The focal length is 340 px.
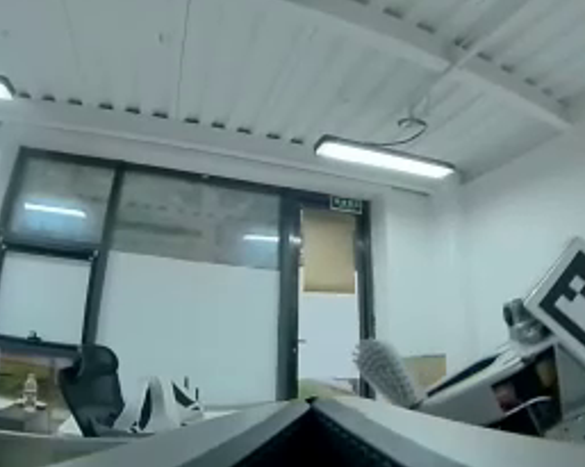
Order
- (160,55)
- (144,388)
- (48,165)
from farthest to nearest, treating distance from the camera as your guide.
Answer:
(48,165), (160,55), (144,388)

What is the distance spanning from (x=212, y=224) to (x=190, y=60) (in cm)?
153.3

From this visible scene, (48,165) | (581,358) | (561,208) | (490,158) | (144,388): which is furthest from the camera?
(490,158)

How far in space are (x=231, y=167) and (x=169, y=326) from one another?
1.596 meters

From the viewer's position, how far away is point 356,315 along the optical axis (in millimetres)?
3549

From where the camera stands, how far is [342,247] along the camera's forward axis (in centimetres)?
369.8

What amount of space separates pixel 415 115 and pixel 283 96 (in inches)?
45.15

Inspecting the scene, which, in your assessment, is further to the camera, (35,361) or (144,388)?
(35,361)

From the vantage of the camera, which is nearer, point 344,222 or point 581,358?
point 581,358

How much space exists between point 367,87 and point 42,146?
9.737 ft

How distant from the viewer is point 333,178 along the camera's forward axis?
3609 mm

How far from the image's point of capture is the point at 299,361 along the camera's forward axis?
10.509ft

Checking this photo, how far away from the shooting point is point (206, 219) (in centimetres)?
326.7

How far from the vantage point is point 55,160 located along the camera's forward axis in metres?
2.902

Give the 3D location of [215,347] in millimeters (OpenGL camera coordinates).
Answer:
(-698, -1019, -2979)

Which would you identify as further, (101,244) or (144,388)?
(101,244)

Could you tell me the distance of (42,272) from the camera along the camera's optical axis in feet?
8.658

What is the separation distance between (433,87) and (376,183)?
61.75 inches

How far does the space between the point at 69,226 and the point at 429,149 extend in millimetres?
3537

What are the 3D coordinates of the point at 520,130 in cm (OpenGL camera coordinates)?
(218.2, 98.9, -283.0)

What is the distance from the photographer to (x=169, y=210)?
316.2cm

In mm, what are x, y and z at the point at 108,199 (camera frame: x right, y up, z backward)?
(-1704, 308, -2985)

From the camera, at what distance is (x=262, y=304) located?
3.241 meters
